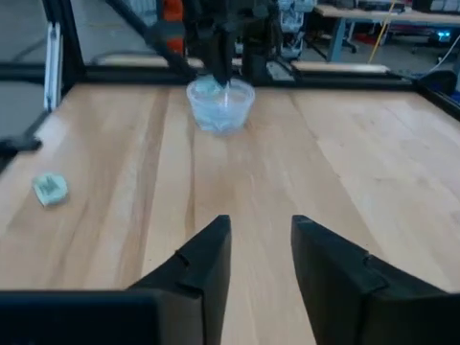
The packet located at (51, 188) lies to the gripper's left.
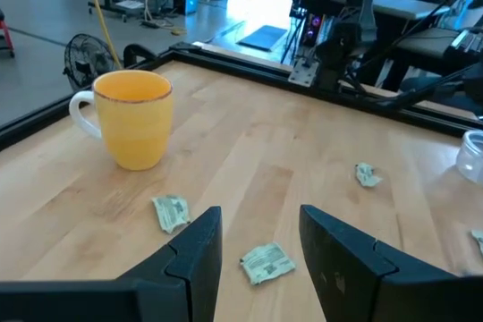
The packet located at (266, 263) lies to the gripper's right.
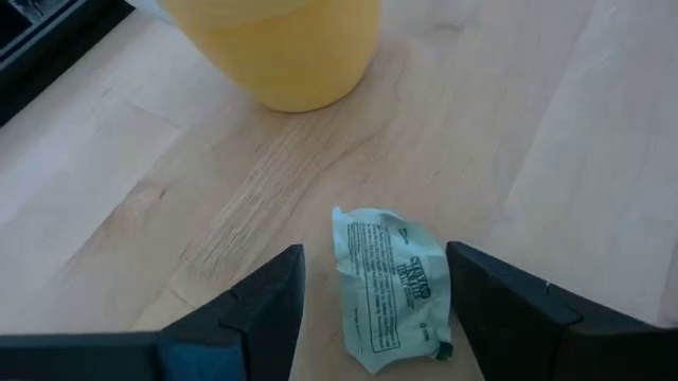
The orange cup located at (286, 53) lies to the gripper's left.
